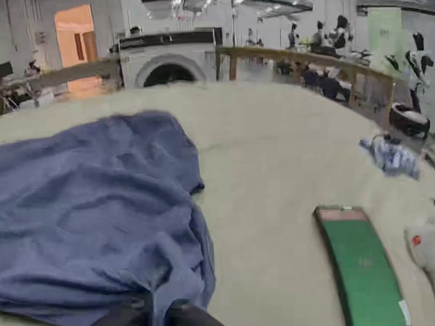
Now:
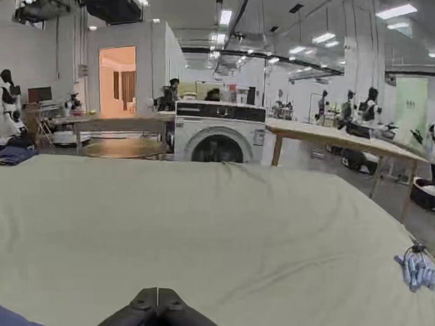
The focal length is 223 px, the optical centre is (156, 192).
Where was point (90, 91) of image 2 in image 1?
[51, 57]
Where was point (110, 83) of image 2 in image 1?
[72, 46]
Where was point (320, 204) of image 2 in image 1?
[267, 100]
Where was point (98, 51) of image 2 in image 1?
[53, 15]
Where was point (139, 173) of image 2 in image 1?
[77, 106]
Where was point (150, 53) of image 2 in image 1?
[107, 8]
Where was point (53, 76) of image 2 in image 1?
[10, 50]
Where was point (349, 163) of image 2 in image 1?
[325, 91]
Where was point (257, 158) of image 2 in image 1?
[210, 79]
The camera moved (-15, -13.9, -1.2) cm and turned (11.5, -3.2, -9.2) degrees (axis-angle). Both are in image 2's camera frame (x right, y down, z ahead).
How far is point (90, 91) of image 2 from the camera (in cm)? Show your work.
Same point in image 1: (51, 57)
Lens distortion: too large to triangulate
Depth ≈ 609.8 cm
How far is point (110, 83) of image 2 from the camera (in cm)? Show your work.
Same point in image 1: (72, 46)
Lens distortion: too large to triangulate
Depth ≈ 638.0 cm
